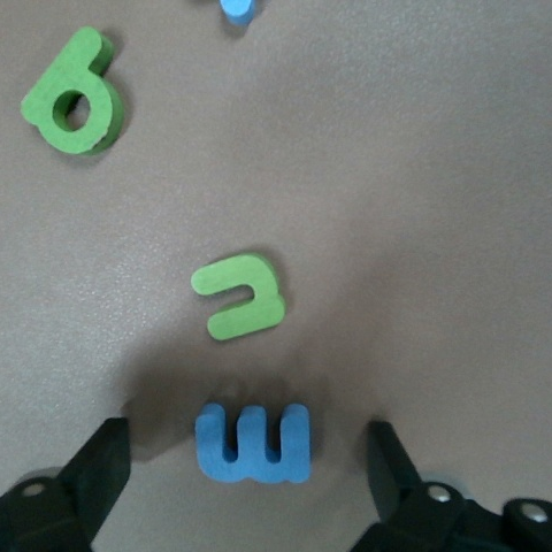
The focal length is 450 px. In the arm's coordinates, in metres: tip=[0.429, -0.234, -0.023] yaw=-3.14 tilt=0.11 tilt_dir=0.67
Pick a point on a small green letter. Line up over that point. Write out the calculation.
Small green letter: at (73, 77)
Spot straight below the gripper: (247, 449)
Gap right in the picture: about -0.043 m
Gap up in the picture: about 0.125 m
Picture right, in the arm's axes = (cos(yaw), sin(yaw)) = (cos(-3.14), sin(-3.14)) = (-1.000, -0.002)
Picture up, in the arm's axes = (-sin(yaw), cos(yaw)) = (0.002, -1.000)
Move = gap right * picture right + gap up * picture up = -0.043 * (-1.000, -0.002) + 0.125 * (0.002, -1.000) = (0.043, -0.125) m
Target = tip + move = (0.429, -0.234) + (0.043, -0.125) = (0.472, -0.359) m
Length of the move = sqrt(0.043^2 + (-0.125)^2) = 0.132 m
Lined up before moving (within 0.02 m)? 0.132 >= 0.02, so no
